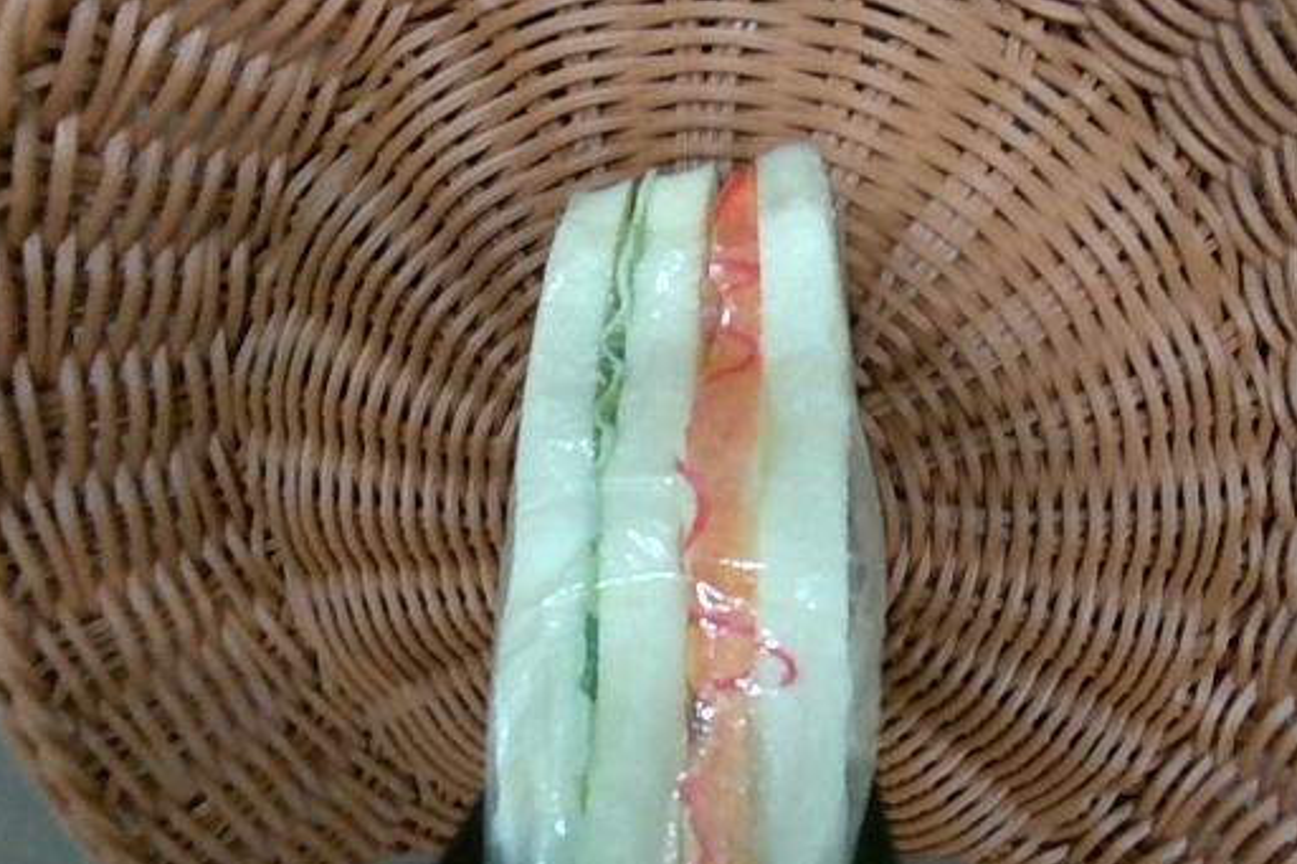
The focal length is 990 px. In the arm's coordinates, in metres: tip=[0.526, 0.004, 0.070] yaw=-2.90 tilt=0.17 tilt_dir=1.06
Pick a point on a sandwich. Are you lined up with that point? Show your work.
Sandwich: pixel (685, 632)
Spot straight below the gripper: (691, 804)
Gap right in the image ≈ 0.006 m
Gap up in the image ≈ 0.044 m
Image right, in the arm's axes = (cos(yaw), sin(yaw)) = (cos(-2.90), sin(-2.90)) = (-0.971, -0.239)
Image up, in the arm's axes = (-sin(yaw), cos(yaw)) = (0.239, -0.971)
Move = gap right * image right + gap up * image up = 0.006 * (-0.971, -0.239) + 0.044 * (0.239, -0.971) = (0.005, -0.044) m
Target = tip + move = (0.526, 0.004) + (0.005, -0.044) = (0.531, -0.040) m
Distance to move = sqrt(0.005^2 + (-0.044)^2) = 0.044 m
Lined up (within 0.02 m)? 0.044 >= 0.02, so no
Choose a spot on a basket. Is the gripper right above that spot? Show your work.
Basket: pixel (1214, 505)
Spot straight below the gripper: (691, 804)
Gap right in the image ≈ 0.097 m
Gap up in the image ≈ 0.037 m
Image right, in the arm's axes = (cos(yaw), sin(yaw)) = (cos(-2.90), sin(-2.90)) = (-0.971, -0.239)
Image up, in the arm's axes = (-sin(yaw), cos(yaw)) = (0.239, -0.971)
Move = gap right * image right + gap up * image up = 0.097 * (-0.971, -0.239) + 0.037 * (0.239, -0.971) = (-0.085, -0.059) m
Target = tip + move = (0.526, 0.004) + (-0.085, -0.059) = (0.441, -0.055) m
Distance to move = sqrt((-0.085)^2 + (-0.059)^2) = 0.103 m
Lined up (within 0.02 m)? 0.103 >= 0.02, so no
